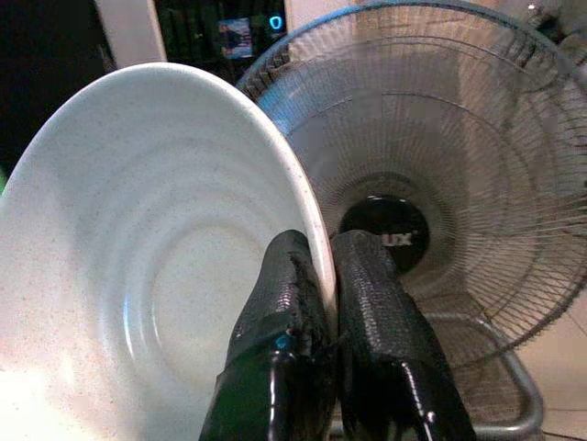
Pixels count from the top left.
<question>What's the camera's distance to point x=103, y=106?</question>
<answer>Approximately 12.9 centimetres</answer>
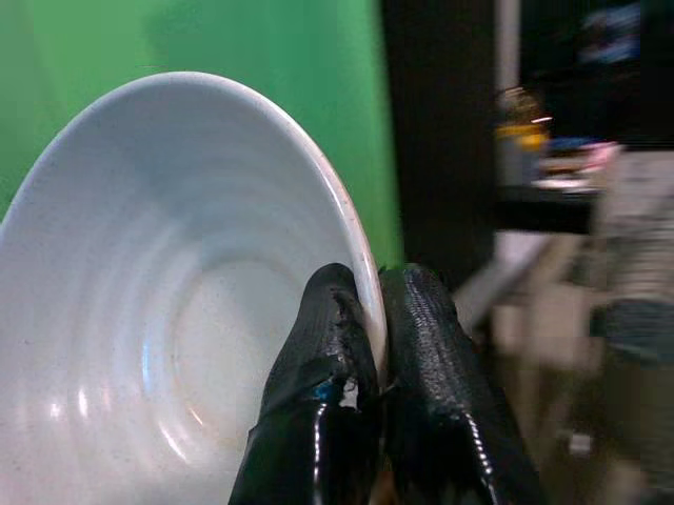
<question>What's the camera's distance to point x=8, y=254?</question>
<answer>Approximately 14.0 centimetres</answer>
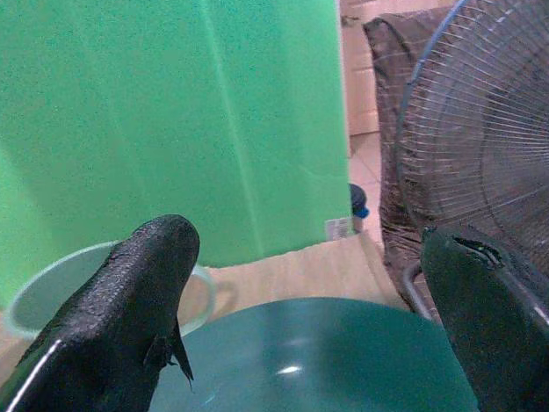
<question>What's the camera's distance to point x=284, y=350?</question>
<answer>Approximately 22.6 centimetres</answer>
